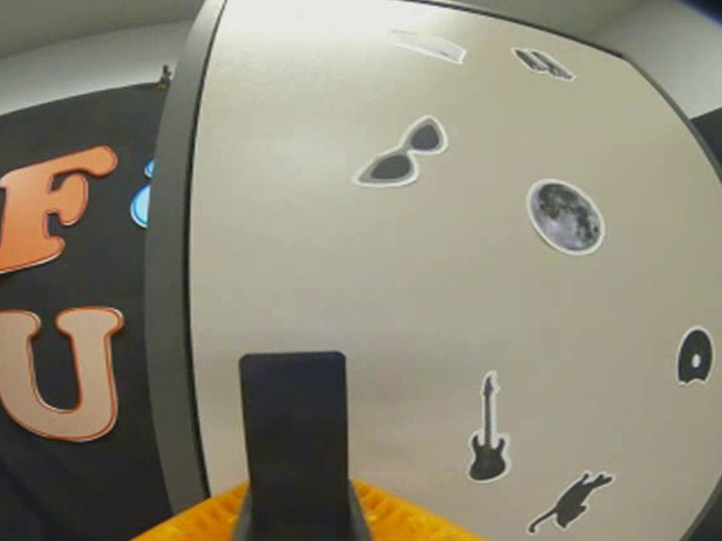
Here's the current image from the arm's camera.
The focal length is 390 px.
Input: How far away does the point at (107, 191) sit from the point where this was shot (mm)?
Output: 602
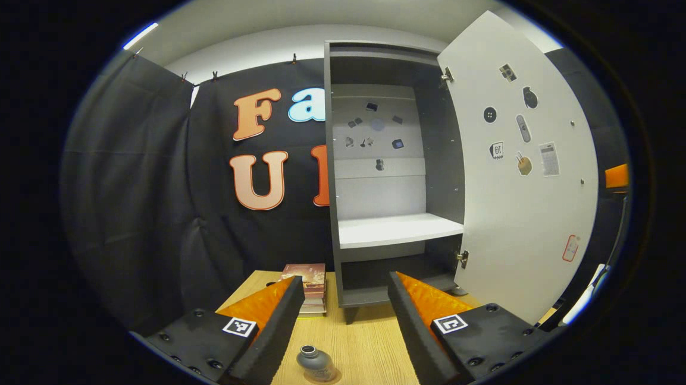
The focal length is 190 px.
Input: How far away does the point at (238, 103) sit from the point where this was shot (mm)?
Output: 868
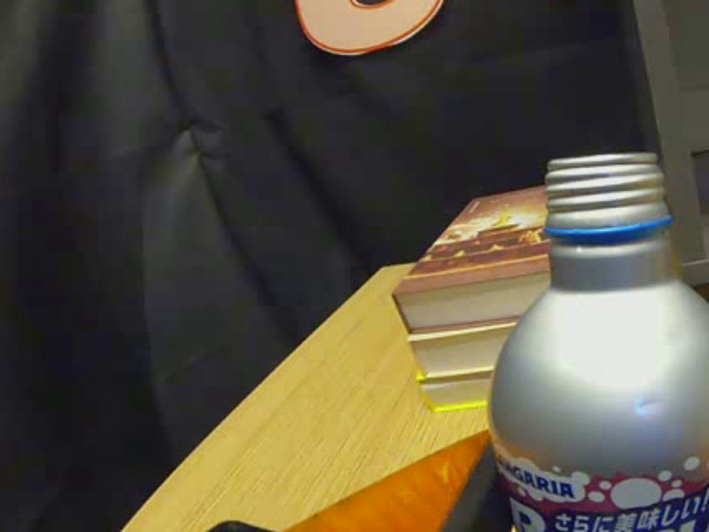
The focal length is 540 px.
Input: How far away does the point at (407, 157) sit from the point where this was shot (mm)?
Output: 850
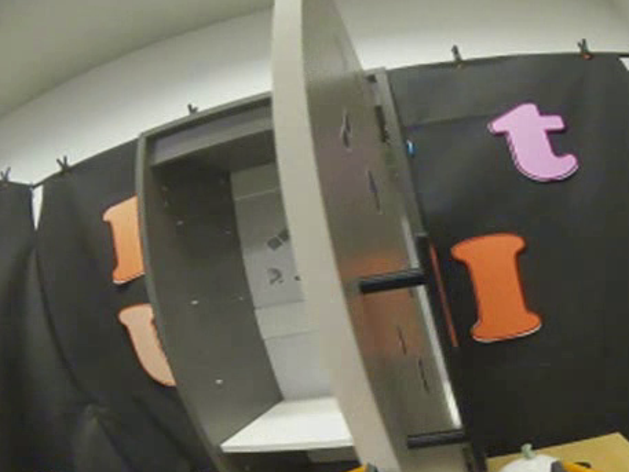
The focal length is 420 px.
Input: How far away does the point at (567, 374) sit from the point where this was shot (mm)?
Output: 864
